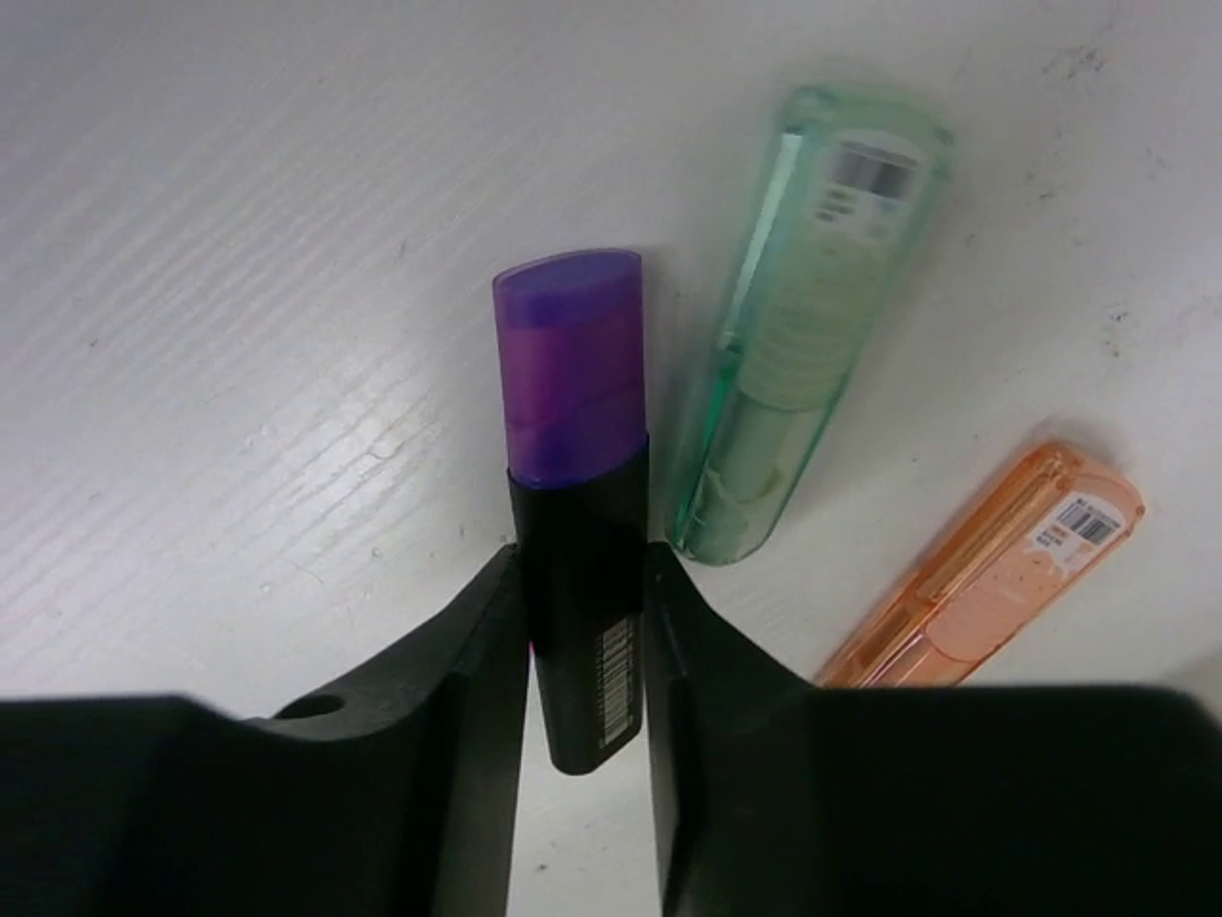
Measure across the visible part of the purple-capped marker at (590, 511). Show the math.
Actual size ≈ 2.3 cm
Edges: (515, 514), (647, 509)
Size in the image = √((647 − 515)² + (514 − 509)²) = 132 px
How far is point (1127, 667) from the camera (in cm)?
18.4
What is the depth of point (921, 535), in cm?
15.8
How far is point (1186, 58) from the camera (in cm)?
11.7
